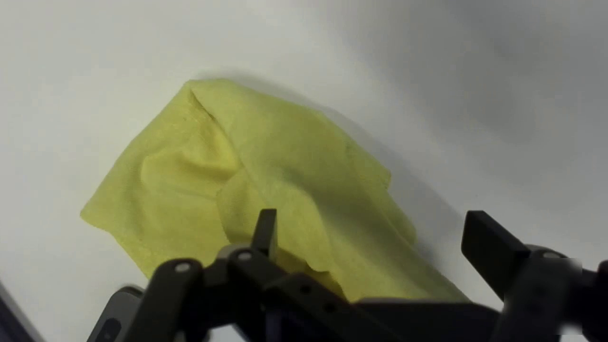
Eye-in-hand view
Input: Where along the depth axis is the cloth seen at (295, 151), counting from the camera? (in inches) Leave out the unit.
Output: 8.9
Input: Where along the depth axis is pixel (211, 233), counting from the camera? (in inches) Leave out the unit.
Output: 9.6
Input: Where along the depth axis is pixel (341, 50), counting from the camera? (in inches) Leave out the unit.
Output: 9.3
